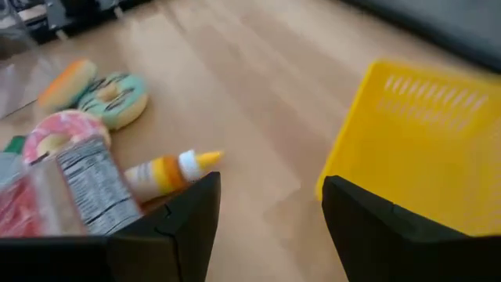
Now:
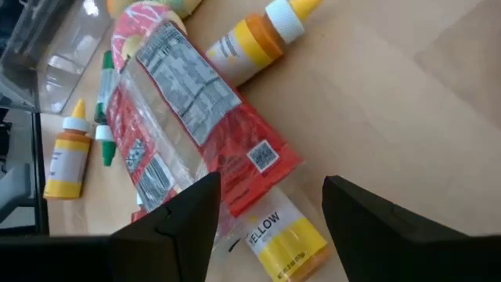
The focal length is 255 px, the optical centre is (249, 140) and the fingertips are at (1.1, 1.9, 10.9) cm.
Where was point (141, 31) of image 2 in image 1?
[68, 134]
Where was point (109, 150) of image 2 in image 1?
out of view
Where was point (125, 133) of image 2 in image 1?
[12, 228]
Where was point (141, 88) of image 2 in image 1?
[51, 189]
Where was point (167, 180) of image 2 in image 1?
out of view
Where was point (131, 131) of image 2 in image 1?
[20, 228]
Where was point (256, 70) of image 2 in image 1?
[161, 194]
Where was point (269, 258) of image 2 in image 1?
out of view
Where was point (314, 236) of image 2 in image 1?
out of view
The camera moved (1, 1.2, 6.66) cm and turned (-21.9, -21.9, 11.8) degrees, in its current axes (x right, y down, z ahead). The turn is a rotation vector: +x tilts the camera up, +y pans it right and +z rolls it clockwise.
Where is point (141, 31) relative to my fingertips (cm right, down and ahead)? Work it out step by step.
In image 1: (68, 134)
Lens distortion: small
With the camera's turn undone = (68, 134) rotated by (21.9, 21.9, -11.8) degrees = (175, 65)
Shift in x = 175 − 141 = 34 px
Pixels from centre = 175 − 249 = -74 px
Depth = (focal length × move right − pixels from centre × move ahead) ÷ shift = (255 × 1 − (-74) × 6.66) ÷ 34 = (255 − (-492.84)) ÷ 34 = 747.84 ÷ 34 = 22.0 cm
Right of the camera = (x − centre x) × depth ÷ focal length = (141 − 249) × 22.0 ÷ 255 = -9.3 cm
Down from the camera = (y − centre y) × depth ÷ focal length = (31 − 140) × 22.0 ÷ 255 = -9.4 cm
Offset = (right, down, depth) − fingertips = (-9.3, -9.4, 22.0) − (1.1, 1.9, 10.9) = (-10.4, -11.3, 11.1) cm
Is that point where the fingertips would close? no
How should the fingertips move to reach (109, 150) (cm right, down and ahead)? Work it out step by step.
In image 1: out of view, so can't triangulate
Depth ≈ 25.6 cm
Right of the camera = (x − centre x) × depth ÷ focal length = (109 − 249) × 25.6 ÷ 255 = -14.1 cm
Down from the camera = (y − centre y) × depth ÷ focal length = (150 − 140) × 25.6 ÷ 255 = 1.0 cm
Offset = (right, down, depth) − fingertips = (-14.1, 1.0, 25.6) − (1.1, 1.9, 10.9) = (-15.2, -0.9, 14.7) cm
Is that point where the fingertips would close? no
